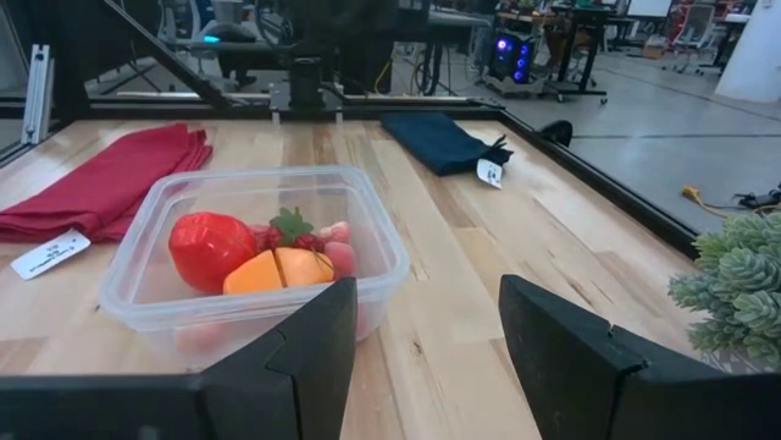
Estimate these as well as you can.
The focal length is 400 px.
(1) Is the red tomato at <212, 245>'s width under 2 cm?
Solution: Nope.
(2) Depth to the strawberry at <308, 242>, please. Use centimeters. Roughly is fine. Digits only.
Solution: 31
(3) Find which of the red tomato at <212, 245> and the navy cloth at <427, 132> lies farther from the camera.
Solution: navy cloth
